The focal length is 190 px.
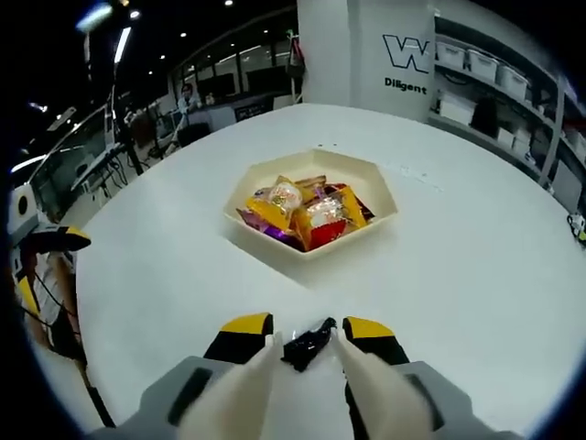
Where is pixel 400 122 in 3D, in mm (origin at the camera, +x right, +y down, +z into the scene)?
(396, -434, 632)

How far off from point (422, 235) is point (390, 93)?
8.079 feet

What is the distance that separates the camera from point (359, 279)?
6.88 inches

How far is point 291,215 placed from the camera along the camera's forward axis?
18.4cm

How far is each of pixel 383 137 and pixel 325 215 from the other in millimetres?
425

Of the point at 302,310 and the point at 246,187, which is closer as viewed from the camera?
the point at 302,310

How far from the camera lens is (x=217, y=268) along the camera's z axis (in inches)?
7.54

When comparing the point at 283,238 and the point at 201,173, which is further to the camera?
the point at 201,173

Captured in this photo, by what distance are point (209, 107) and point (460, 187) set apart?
8.327ft

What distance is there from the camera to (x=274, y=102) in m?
2.009

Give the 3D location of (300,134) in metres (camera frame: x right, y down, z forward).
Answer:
(-0.007, -0.259, 0.486)

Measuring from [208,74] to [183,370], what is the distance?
17.474 feet

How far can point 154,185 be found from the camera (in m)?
0.362

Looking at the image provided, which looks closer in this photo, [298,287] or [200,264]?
[298,287]

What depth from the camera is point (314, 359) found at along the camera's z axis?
0.125 meters

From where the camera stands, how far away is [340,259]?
193mm

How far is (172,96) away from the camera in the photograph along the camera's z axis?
3.089m

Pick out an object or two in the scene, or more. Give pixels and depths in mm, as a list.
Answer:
- tray (375, 196): 245 mm
- black wrapped candy (307, 342): 130 mm
